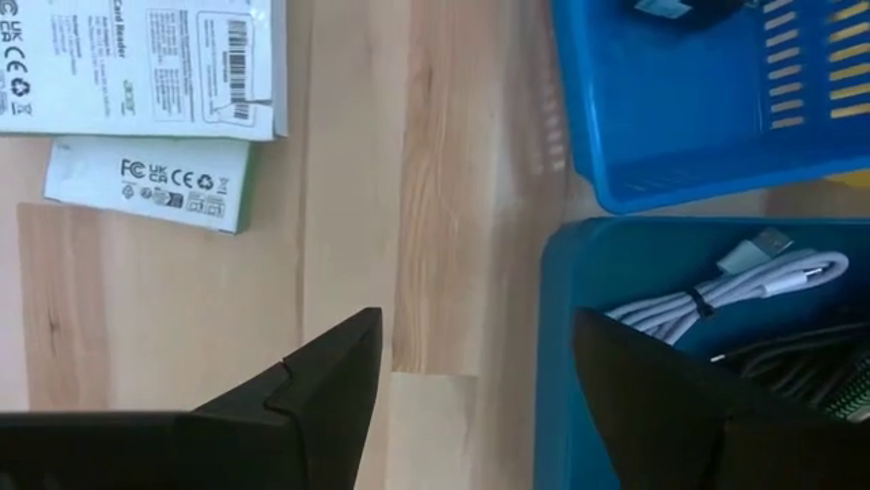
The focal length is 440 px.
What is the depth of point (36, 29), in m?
0.162
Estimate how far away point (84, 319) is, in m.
0.211
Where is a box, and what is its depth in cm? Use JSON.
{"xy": [165, 178], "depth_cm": 18.9}
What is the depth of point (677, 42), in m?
0.199
